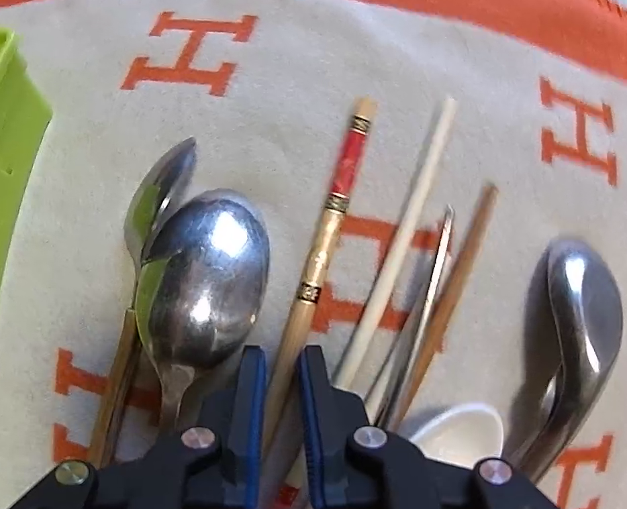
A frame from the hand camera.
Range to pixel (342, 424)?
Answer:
0.086 m
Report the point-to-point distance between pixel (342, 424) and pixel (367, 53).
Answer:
0.138 m
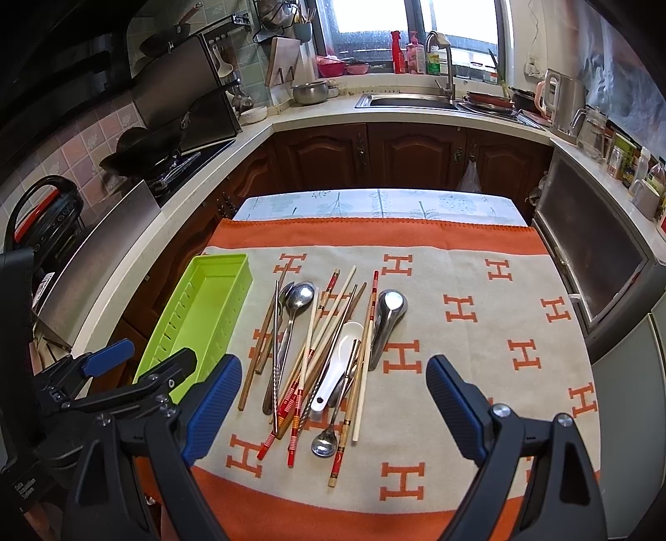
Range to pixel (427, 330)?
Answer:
0.310 m
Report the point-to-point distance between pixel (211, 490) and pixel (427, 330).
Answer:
0.341 m
